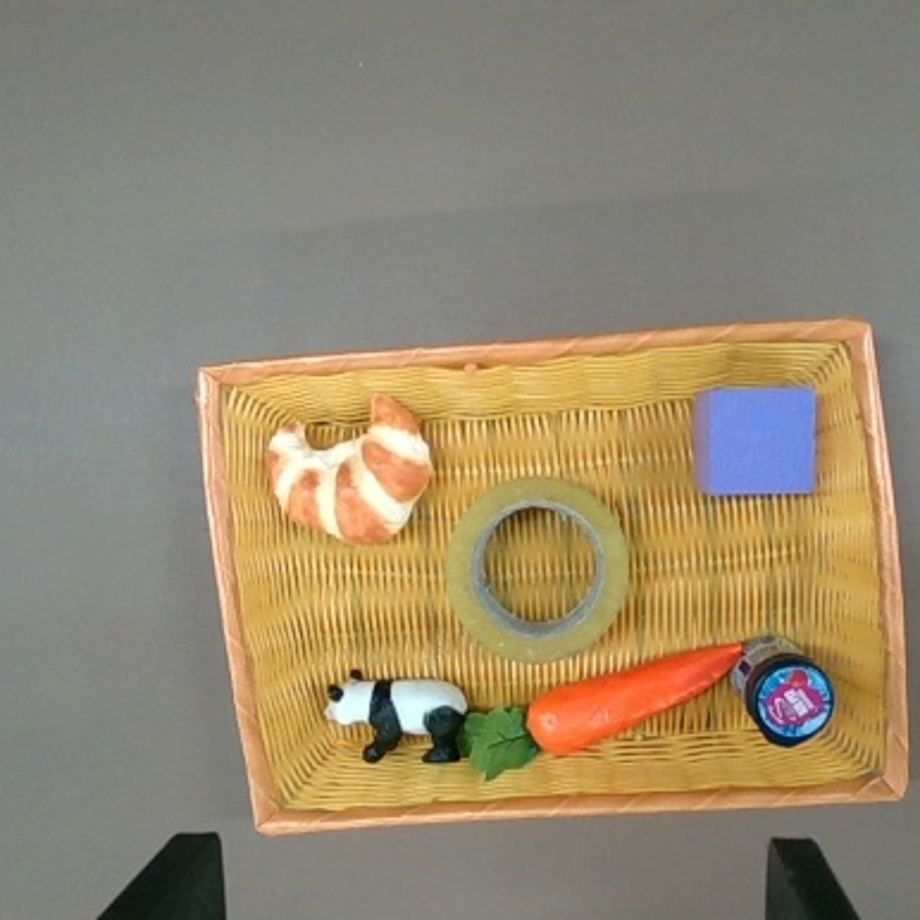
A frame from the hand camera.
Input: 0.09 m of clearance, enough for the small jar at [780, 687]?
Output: Yes
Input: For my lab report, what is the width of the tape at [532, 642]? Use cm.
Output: 10.9 cm
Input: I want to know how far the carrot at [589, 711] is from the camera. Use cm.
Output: 57.8 cm
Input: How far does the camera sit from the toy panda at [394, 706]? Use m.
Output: 0.584 m
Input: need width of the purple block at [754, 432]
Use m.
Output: 0.068 m
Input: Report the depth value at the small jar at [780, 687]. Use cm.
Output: 51.5 cm
